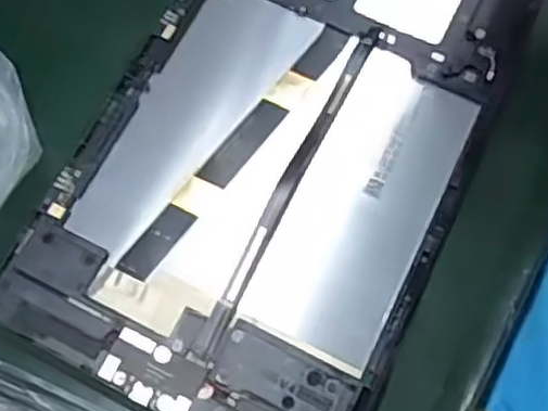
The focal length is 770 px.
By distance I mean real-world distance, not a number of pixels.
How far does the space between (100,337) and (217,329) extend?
45 millimetres

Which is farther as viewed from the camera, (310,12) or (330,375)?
(310,12)

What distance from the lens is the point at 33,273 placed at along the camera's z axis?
302 millimetres

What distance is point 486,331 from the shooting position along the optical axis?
337mm

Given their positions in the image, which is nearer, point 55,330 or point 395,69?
point 55,330

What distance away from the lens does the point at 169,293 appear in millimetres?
300

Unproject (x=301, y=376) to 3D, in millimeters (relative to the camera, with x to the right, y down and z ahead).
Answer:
(10, 64, 290)

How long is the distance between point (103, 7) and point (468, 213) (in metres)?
0.232

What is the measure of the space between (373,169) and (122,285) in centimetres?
11.4

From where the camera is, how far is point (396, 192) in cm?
32.1

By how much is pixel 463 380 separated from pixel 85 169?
7.13 inches

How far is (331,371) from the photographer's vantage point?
0.292m

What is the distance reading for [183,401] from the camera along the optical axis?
28.6cm

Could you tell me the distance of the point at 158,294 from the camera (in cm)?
30.0

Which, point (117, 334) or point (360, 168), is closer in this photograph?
point (117, 334)

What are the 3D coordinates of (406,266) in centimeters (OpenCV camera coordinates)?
(5.2, 2.4, 30.9)

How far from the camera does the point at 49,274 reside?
302mm

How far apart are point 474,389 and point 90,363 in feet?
0.517

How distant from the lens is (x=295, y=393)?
0.288 meters

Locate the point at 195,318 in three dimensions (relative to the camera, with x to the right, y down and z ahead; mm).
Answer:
(-30, 44, 297)

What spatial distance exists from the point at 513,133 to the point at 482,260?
0.201 ft
